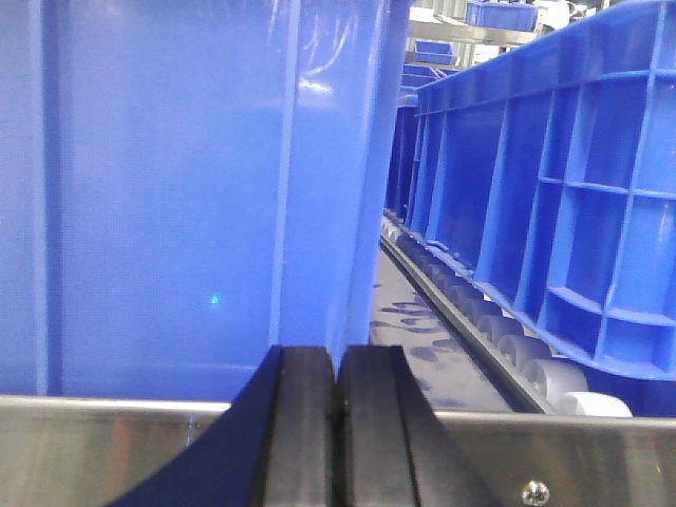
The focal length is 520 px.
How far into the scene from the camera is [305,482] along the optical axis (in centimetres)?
7.2

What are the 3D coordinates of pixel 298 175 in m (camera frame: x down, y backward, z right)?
(-0.019, -0.184, -0.010)

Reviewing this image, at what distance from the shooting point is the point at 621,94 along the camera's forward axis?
23.0cm

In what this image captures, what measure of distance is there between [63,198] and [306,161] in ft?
0.276

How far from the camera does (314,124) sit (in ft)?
0.592

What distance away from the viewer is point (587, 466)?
206mm

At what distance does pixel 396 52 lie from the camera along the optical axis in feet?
0.611

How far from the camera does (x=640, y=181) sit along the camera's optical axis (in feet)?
0.717

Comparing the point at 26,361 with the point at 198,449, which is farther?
the point at 26,361

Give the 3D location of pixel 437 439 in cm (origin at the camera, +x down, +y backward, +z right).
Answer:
(3.1, -7.8, 1.6)

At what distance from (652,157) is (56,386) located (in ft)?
0.825

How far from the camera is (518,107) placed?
331 mm

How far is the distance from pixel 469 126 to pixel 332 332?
0.275 m

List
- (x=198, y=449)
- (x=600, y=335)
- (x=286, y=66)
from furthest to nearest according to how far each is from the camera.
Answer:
(x=600, y=335)
(x=286, y=66)
(x=198, y=449)

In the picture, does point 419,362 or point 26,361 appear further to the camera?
point 419,362

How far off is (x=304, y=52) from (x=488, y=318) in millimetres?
233

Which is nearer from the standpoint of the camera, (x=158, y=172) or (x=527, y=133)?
(x=158, y=172)

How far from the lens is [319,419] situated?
0.083 m

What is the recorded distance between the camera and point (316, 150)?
0.183 metres

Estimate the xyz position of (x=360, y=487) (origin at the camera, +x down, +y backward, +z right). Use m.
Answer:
(0.034, -0.069, 0.004)

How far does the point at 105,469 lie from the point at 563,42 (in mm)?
287

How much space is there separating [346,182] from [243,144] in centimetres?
3.9

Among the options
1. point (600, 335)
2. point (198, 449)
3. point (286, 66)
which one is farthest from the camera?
point (600, 335)
